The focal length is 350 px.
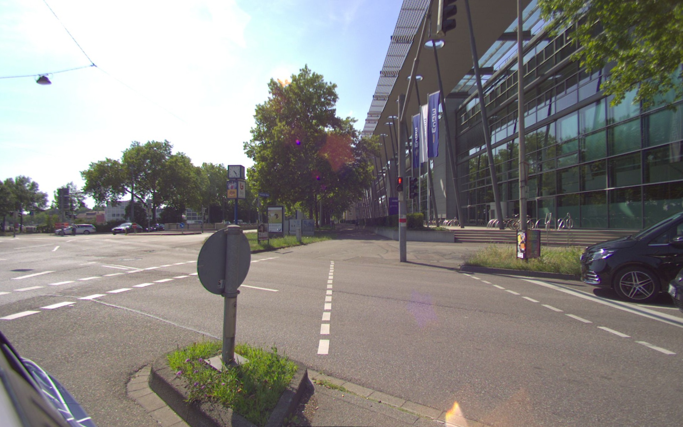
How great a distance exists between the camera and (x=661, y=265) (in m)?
6.83

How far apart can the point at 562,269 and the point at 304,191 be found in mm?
28057

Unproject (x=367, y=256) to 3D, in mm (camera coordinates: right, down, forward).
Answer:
(1342, 1831, 15304)

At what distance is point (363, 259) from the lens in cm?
1437

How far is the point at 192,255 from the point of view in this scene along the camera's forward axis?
16.6 m

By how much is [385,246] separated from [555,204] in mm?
16949

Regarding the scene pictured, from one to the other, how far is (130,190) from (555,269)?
80610mm

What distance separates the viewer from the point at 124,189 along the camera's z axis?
63958mm

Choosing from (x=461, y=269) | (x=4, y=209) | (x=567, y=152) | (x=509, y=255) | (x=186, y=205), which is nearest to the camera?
(x=461, y=269)

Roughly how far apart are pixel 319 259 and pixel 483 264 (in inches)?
252

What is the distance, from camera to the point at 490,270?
1082 cm

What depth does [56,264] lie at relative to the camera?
11.9 m

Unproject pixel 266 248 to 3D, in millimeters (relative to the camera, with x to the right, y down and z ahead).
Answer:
(-3605, 1848, 18467)

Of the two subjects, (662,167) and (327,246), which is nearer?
(327,246)

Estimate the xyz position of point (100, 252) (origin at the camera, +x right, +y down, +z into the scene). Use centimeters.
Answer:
(-1122, 187, 1688)

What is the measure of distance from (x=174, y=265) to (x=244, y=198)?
48.3 feet

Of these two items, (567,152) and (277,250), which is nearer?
(277,250)

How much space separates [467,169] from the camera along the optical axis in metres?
50.4

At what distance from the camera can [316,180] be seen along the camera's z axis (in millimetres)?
34623

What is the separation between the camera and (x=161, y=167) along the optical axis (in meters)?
68.8

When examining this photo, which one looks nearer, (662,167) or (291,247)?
(291,247)

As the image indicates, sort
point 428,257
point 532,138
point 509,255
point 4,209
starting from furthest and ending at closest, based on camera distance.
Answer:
point 4,209 → point 532,138 → point 428,257 → point 509,255

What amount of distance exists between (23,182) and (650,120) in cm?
8814
